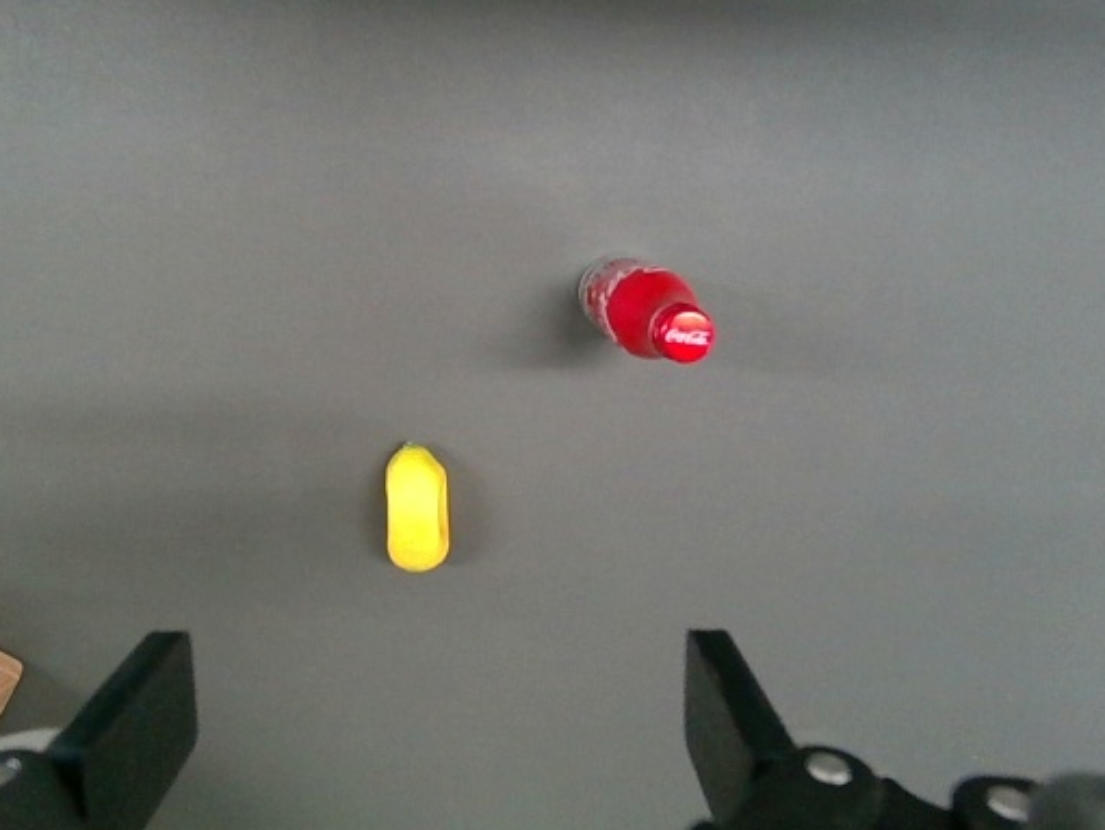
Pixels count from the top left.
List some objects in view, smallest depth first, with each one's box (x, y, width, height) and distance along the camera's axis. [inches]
red Coca-Cola bottle: [578, 258, 137, 106], 18.5 in
yellow plastic object: [386, 444, 65, 128], 22.9 in

